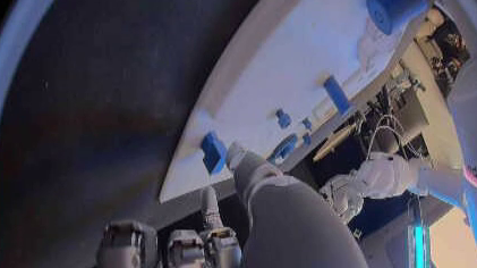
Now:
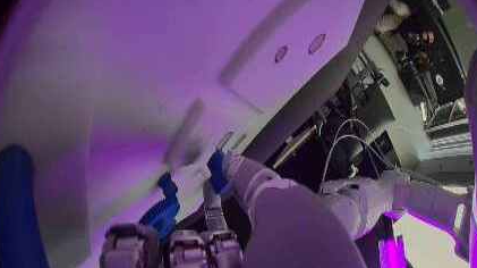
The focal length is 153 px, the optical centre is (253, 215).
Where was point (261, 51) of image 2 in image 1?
[356, 77]
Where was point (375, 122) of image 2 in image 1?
[411, 124]
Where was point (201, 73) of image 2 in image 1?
[341, 81]
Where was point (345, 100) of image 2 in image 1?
[383, 102]
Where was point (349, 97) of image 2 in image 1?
[386, 99]
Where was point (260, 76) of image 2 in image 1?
[351, 85]
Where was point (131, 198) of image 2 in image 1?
[298, 120]
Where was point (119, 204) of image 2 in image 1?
[295, 119]
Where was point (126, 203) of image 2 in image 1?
[295, 121]
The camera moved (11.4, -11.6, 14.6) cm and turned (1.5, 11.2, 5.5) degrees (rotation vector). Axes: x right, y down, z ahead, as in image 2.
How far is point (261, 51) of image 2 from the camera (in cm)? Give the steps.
Same point in image 1: (356, 77)
Lens distortion: too large to triangulate
Depth ≈ 7.5 cm
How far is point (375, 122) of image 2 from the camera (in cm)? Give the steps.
Same point in image 1: (411, 124)
Lens distortion: too large to triangulate
Depth ≈ 94.3 cm
